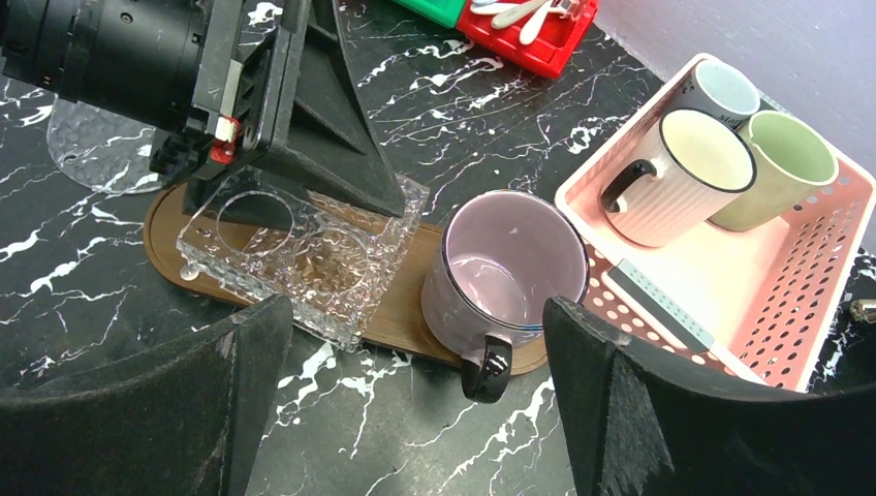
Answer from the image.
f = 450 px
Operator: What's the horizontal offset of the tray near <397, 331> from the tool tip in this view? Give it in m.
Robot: Around 0.020 meters to the left.
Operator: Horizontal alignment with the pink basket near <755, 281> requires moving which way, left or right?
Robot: The pink basket near <755, 281>? right.
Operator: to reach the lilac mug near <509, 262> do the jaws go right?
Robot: yes
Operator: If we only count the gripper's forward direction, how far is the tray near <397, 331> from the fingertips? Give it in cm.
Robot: Around 7.5 centimeters to go.
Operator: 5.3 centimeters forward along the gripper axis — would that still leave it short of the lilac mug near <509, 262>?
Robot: yes
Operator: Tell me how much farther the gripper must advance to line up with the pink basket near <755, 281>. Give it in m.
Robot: 0.170 meters forward.
